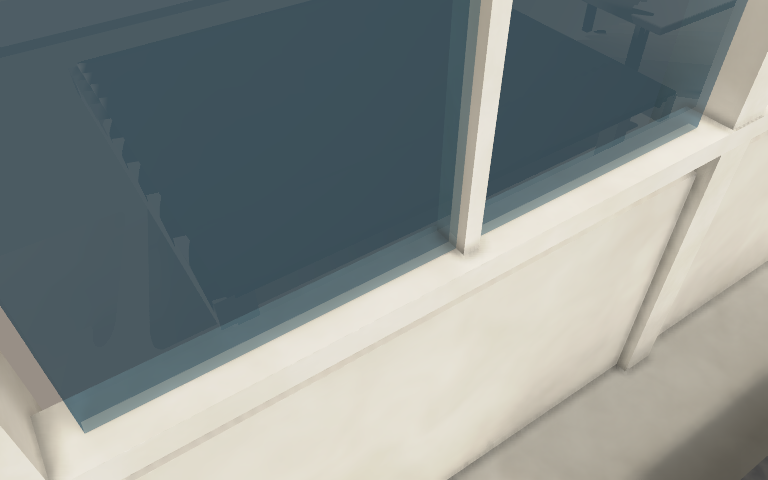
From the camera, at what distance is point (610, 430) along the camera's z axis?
103.41 inches

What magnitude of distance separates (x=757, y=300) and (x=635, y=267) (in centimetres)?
129.2

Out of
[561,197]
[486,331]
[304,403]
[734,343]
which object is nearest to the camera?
[304,403]

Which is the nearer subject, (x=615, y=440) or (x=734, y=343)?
(x=615, y=440)

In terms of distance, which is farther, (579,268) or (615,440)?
(615,440)

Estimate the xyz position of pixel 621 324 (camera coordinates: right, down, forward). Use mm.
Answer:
(985, 351, 2584)

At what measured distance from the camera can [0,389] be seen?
3.596ft

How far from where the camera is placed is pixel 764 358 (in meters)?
2.89

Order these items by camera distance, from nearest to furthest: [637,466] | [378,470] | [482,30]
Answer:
[482,30]
[378,470]
[637,466]

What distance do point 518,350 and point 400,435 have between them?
1.627 ft

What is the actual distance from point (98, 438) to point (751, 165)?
2364 mm

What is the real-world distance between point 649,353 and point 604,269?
1.00 meters

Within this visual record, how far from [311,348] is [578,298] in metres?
1.16

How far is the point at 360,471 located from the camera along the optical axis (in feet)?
6.46

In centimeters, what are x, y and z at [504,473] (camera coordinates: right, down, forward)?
(48.2, 93.5, 249.3)

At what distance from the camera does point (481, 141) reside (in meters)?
1.33

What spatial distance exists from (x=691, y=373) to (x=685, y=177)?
116.2 cm

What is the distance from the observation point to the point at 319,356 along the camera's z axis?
1.36 meters

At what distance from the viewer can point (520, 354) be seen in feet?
7.08

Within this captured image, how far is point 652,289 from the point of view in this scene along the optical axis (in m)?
2.50

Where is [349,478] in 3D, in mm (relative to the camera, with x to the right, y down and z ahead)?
(-108, 748, 1954)

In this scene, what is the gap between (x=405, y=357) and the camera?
1708mm

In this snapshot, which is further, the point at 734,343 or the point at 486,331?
the point at 734,343
